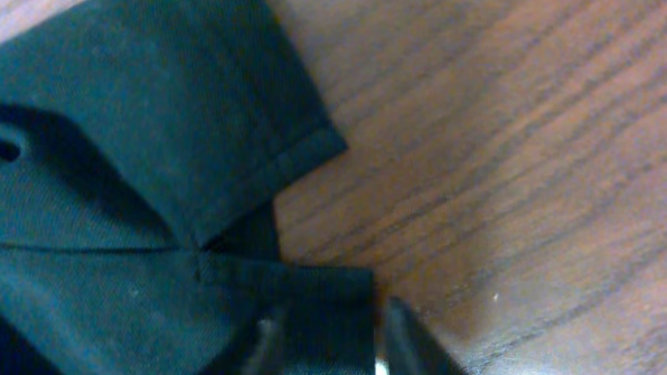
- Move the jaws to point at the fabric near (154, 122): how far each way? No need to be exact. Answer in a sentence.
- That's 5 cm to the left and 5 cm up.
- Along the gripper's pointing direction, would the fabric near (154, 122) lie beyond a 1 cm advance? Reply YES or NO.
- YES.
